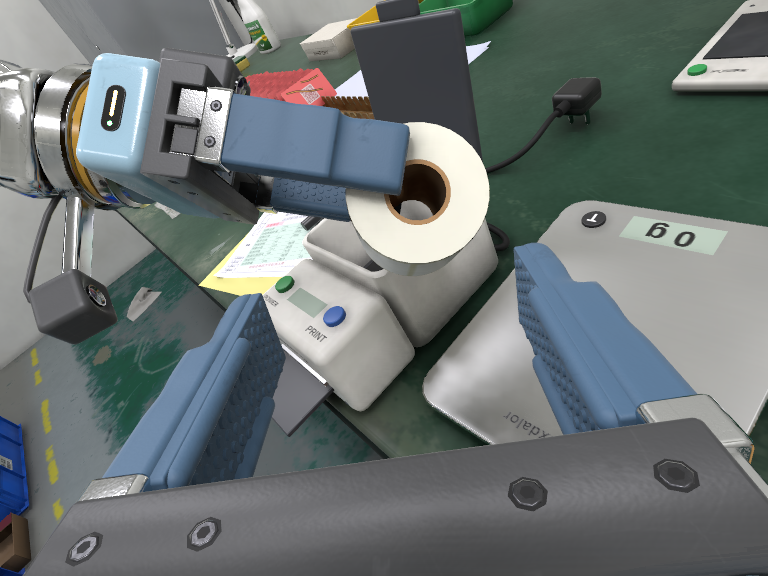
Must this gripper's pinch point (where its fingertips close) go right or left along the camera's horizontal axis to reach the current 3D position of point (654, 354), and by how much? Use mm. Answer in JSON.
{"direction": "right", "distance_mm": 50}

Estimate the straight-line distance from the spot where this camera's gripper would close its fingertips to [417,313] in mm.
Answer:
180

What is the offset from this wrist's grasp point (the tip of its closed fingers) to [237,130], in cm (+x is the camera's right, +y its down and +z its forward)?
(-6.2, -7.0, 3.0)

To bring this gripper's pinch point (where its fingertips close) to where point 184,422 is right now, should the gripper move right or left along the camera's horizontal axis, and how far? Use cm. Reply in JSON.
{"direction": "left", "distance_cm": 4.6}

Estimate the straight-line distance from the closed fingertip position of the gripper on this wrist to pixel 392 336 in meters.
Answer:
0.172

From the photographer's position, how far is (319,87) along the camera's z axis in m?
0.776

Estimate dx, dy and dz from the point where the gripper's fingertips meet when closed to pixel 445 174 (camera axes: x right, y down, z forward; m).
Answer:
(0.024, -0.055, 0.042)

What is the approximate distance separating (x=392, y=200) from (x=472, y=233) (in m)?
0.056

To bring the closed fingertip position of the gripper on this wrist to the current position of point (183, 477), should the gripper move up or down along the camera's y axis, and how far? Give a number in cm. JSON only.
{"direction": "down", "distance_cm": 3.1}

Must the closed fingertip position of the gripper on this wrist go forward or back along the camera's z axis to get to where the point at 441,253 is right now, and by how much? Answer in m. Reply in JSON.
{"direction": "forward", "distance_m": 0.040}

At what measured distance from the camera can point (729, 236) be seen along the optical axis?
0.975 ft

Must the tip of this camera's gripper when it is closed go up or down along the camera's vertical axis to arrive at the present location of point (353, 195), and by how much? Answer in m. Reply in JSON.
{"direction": "up", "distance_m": 0.046}

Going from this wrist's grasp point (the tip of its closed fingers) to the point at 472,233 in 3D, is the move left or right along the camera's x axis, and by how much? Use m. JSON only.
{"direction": "right", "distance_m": 0.035}

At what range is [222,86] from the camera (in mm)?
199

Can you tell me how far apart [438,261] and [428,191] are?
5.1 cm

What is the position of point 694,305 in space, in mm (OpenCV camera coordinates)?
(188, 11, 274)

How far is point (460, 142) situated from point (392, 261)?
59 millimetres

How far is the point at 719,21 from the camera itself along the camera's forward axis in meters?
0.519

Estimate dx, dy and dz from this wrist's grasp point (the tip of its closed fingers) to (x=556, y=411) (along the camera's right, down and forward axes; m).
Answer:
(0.040, 0.024, -0.042)

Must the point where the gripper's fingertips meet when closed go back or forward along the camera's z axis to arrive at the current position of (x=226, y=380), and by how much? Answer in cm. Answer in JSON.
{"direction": "back", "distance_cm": 4.1}
